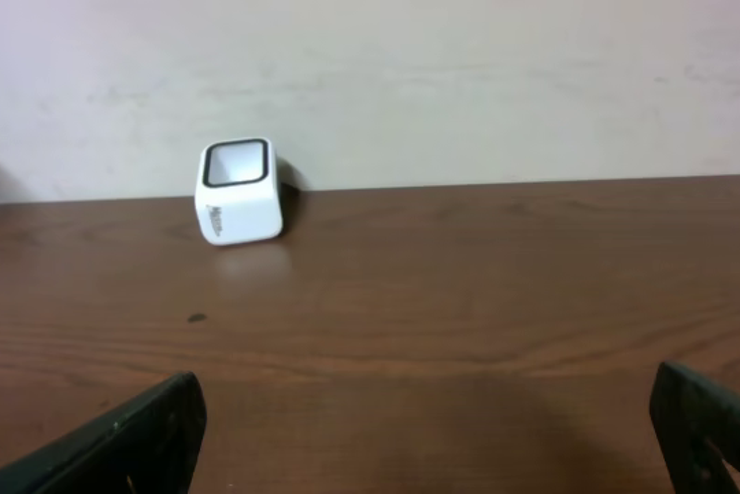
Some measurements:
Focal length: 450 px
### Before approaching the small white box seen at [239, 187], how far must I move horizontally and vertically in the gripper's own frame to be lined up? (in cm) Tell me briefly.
Go 19.5 cm left and 6.9 cm down.

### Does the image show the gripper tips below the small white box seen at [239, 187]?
Yes.

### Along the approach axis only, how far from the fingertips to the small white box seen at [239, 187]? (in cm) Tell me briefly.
About 38.2 cm, forward only.

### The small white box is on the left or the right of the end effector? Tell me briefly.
Hmm, left.

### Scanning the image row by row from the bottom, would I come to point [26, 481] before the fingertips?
Yes.

